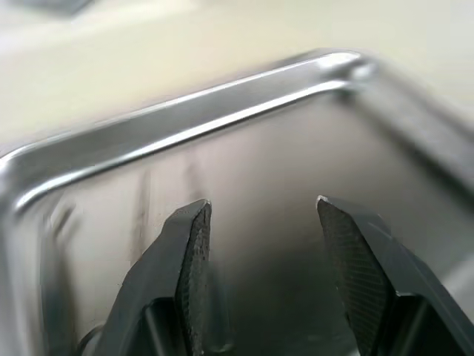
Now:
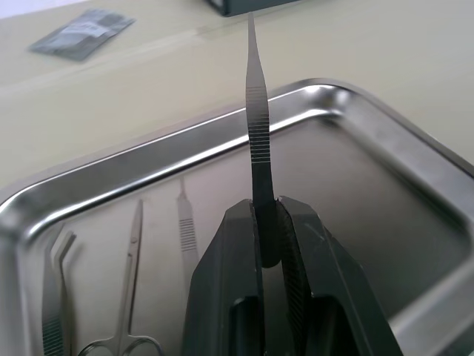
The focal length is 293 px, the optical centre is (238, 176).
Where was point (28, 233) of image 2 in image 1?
[18, 204]
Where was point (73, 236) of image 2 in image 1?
[70, 210]
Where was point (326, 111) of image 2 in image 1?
[338, 86]
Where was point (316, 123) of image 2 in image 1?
[327, 98]
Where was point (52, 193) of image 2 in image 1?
[44, 159]
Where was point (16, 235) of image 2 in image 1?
[4, 205]
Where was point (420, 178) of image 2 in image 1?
[438, 158]
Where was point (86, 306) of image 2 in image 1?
[87, 285]
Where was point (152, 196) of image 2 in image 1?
[156, 167]
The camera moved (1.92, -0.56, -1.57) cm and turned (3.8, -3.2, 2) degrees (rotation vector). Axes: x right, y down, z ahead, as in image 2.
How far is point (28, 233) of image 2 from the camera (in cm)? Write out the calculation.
In image 1: (18, 204)
Lens distortion: small
Corrected for the turn = (18, 204) rotated by (-3.8, 3.2, -2) degrees = (42, 229)
Disparity in x = 42 - 28 = 14 px
Pixels from centre = 42 - 238 = -196 px
Depth = (focal length * move right - pixels from centre * move ahead) / disparity = (293 * 1.92 - (-196) * (-1.57)) / 14 = (562.56 - 307.72) / 14 = 254.84 / 14 = 18.2 cm
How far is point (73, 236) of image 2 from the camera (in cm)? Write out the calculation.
In image 1: (70, 210)
Lens distortion: small
Corrected for the turn = (70, 210) rotated by (-3.8, 3.2, -2) degrees = (91, 234)
Disparity in x = 91 - 73 = 18 px
Pixels from centre = 91 - 238 = -147 px
Depth = (focal length * move right - pixels from centre * move ahead) / disparity = (293 * 1.92 - (-147) * (-1.57)) / 18 = (562.56 - 230.79) / 18 = 331.77 / 18 = 18.4 cm
